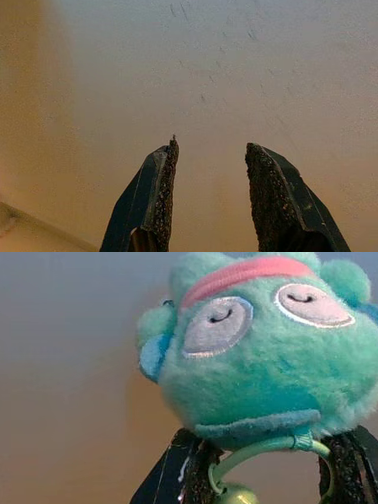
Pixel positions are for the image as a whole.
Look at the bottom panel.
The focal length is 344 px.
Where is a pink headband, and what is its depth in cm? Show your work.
Position in the image: (244, 272)
Edge pixels: (188, 290), (301, 263)
Size in pixels = √((301 − 188)² + (290 − 263)²) = 116 px
Real size ≈ 3.8 cm
Distance = focal length × real size ÷ size in pixels = 344 × 3.8 ÷ 116 = 11.3 cm
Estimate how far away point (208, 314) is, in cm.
9.8
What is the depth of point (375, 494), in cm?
7.2
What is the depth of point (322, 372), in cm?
8.2
